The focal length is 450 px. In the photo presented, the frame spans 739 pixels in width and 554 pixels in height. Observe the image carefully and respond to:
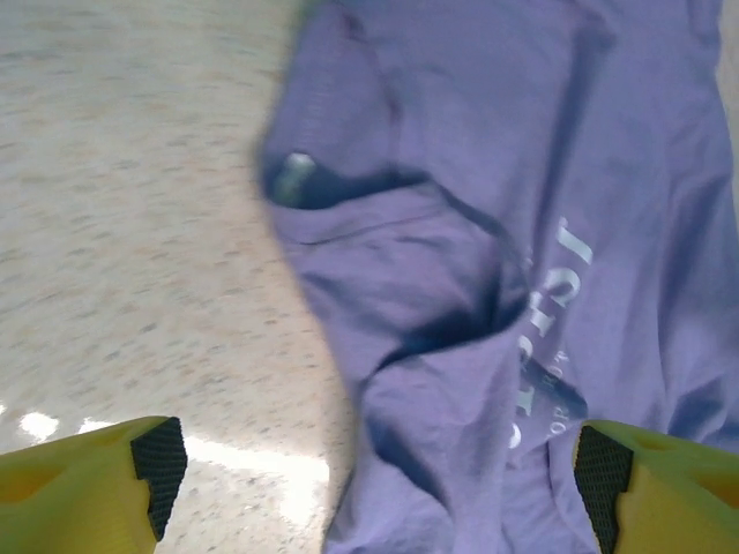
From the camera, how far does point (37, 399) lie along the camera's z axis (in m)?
0.19

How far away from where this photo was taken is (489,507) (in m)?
0.28

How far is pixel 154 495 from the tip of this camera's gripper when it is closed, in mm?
43

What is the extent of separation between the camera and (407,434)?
10.09 inches

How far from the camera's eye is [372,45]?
0.694ft

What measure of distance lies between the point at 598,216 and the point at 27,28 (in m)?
0.30

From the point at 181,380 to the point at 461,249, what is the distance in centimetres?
15.7

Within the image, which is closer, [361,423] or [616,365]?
[361,423]

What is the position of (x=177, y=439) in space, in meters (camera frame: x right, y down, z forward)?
(-0.040, 0.034, 0.092)

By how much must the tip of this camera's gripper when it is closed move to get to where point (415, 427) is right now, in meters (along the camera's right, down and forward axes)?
(0.025, 0.053, 0.166)

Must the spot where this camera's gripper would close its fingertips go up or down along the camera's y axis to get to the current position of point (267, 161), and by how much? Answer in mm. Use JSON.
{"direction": "up", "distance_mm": 87}

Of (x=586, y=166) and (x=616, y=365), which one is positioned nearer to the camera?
(x=586, y=166)

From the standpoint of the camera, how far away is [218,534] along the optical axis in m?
0.23

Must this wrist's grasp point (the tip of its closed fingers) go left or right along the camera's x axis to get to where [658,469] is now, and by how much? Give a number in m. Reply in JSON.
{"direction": "right", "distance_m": 0.043}

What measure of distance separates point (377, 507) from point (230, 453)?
0.09m

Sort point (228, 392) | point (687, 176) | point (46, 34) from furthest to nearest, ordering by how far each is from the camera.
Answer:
1. point (687, 176)
2. point (228, 392)
3. point (46, 34)

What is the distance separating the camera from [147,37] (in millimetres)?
177

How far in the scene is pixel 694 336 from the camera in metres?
0.35

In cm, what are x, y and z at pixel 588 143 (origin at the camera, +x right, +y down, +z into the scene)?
(13.4, -8.1, 27.3)

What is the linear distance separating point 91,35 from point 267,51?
0.07 m

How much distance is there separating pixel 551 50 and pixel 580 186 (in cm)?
8.1

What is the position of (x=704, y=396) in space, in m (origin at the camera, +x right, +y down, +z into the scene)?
(0.275, 0.098, 0.364)

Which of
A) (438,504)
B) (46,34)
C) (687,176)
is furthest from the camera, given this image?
(687,176)

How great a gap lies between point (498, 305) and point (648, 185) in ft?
0.50

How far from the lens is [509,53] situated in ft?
0.79

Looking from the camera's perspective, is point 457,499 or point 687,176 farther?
point 687,176

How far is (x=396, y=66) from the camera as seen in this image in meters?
0.22
